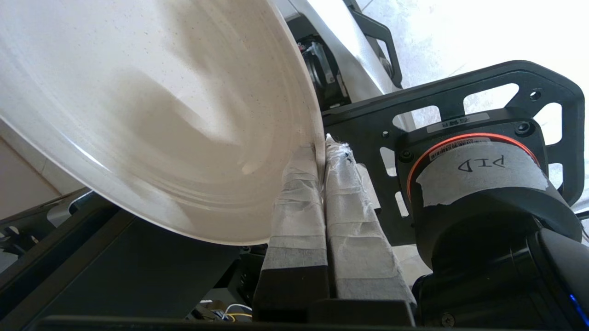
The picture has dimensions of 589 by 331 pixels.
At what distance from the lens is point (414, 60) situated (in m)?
0.955

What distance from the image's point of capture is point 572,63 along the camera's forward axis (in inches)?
34.11

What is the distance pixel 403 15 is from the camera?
2.912 ft

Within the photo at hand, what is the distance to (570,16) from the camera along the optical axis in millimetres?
803

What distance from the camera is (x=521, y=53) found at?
2.876 feet

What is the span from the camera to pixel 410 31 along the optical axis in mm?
907

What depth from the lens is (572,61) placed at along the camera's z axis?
34.01 inches
